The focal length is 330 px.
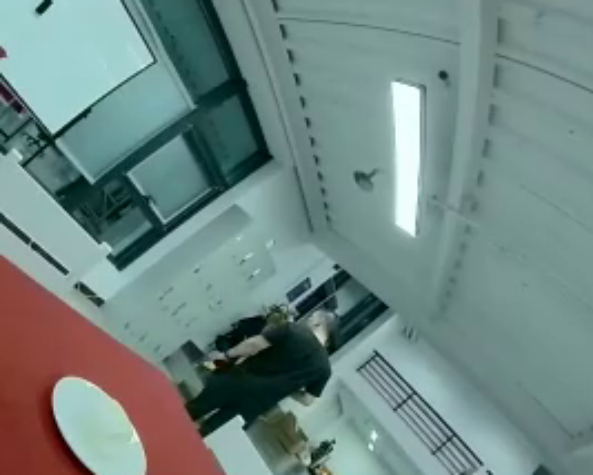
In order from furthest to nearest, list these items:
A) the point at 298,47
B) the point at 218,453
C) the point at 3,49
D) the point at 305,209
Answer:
the point at 305,209 → the point at 298,47 → the point at 3,49 → the point at 218,453

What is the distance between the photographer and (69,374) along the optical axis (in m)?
0.316

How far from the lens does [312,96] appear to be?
327.1cm

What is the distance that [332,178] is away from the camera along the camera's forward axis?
3930 mm

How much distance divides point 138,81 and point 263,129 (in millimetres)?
1464

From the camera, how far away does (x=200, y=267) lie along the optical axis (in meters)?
3.145

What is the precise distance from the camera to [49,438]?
21.0 centimetres

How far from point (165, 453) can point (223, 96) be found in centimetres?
339.8

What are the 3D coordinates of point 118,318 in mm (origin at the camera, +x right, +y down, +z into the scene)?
(-1647, 714, 2792)

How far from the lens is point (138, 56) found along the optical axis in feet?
6.729

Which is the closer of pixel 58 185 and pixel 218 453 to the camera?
pixel 218 453

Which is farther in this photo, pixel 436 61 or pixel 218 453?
pixel 436 61

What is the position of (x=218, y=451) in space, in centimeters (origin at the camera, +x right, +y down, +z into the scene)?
(-17.6, 53.1, 71.2)

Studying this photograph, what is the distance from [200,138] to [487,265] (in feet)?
9.164

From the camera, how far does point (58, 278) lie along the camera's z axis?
0.724 metres

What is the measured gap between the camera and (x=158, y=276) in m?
3.091

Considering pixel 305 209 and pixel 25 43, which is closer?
pixel 25 43

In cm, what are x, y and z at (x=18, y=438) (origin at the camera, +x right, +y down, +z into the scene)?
(-21.8, 15.3, 17.6)

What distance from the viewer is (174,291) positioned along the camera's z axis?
3.053 metres

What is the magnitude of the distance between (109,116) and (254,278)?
7.198ft

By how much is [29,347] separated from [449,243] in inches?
109.02

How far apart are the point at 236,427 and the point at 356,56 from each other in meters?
2.624

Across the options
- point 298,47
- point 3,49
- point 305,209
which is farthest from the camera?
point 305,209
